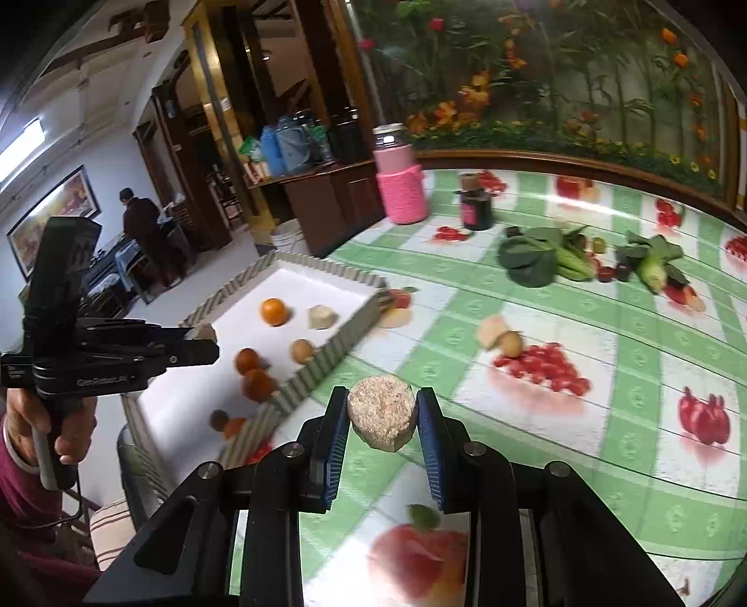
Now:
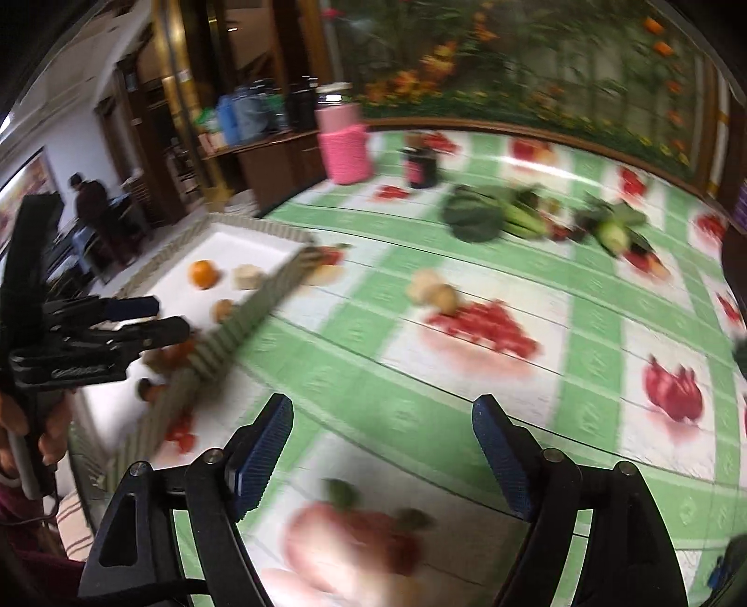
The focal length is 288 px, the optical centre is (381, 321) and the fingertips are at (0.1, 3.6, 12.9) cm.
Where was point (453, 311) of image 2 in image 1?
[518, 354]
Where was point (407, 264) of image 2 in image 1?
[471, 308]
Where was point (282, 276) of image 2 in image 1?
[358, 319]
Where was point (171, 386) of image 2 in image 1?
[254, 421]
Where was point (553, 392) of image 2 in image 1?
[601, 425]
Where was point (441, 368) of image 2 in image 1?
[509, 407]
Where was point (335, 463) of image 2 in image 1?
[417, 491]
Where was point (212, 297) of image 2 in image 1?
[287, 335]
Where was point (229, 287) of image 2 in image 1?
[304, 326]
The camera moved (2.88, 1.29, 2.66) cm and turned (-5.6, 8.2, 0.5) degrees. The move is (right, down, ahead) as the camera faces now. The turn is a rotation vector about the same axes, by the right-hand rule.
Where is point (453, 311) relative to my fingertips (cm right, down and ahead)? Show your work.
Same point in image 1: (518, 354)
Lens distortion: too large to triangulate
Depth by eye: about 22.3 cm
Right of the camera: about 5.8 cm
Down from the camera: about -0.8 cm
Offset = (right, down, depth) - fingertips = (5.8, -0.8, 22.3) - (0.1, 3.6, 12.9) = (5.7, -4.4, 9.4) cm
Between the fingers? no
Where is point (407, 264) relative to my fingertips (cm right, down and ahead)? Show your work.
Same point in image 1: (471, 308)
Lens distortion: too large to triangulate
Depth by eye: about 28.5 cm
Right of the camera: about 2.7 cm
Down from the camera: about -5.8 cm
Offset = (right, down, depth) - fingertips = (2.7, -5.8, 28.5) - (0.1, 3.6, 12.9) = (2.6, -9.4, 15.6) cm
Between the fingers? no
